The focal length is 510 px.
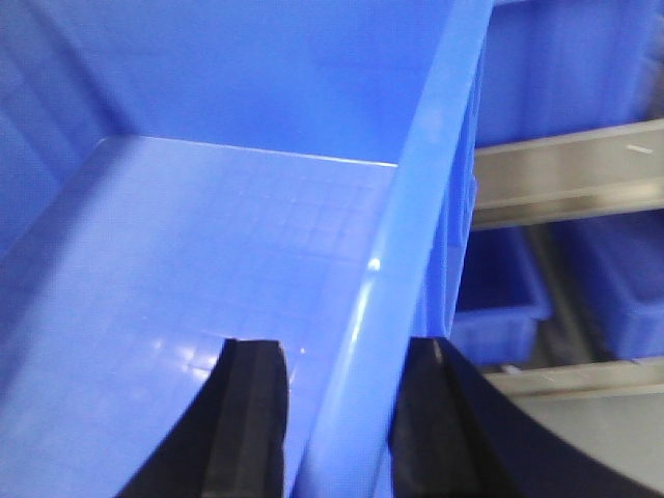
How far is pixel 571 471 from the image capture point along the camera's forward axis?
66mm

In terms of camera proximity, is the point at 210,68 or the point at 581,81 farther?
the point at 581,81

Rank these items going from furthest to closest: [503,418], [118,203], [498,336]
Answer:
[498,336] → [118,203] → [503,418]

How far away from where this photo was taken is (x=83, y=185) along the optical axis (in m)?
0.386

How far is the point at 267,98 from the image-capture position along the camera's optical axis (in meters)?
0.321

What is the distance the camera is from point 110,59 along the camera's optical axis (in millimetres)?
352

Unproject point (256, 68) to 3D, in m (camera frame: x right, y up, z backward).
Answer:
(-0.045, 0.097, -0.307)

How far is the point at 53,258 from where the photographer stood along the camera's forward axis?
1.164ft

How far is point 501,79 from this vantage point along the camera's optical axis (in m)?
0.440

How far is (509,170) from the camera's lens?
20.14 inches

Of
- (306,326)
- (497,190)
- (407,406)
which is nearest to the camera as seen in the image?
(407,406)

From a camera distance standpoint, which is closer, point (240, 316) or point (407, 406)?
point (407, 406)

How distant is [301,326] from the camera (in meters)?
0.296

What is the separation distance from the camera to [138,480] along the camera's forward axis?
0.069 metres

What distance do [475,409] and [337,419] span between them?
0.037 m

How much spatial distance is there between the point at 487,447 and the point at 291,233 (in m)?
0.269

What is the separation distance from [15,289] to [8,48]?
0.521 ft

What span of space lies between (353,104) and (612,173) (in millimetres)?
335

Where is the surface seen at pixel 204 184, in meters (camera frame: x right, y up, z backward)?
(-0.090, 0.033, -0.365)

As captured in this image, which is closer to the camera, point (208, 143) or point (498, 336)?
point (208, 143)

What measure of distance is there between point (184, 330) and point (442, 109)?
0.227 meters

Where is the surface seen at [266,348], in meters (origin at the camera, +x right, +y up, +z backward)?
(-0.013, -0.023, -0.102)

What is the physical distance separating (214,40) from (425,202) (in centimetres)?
24.5
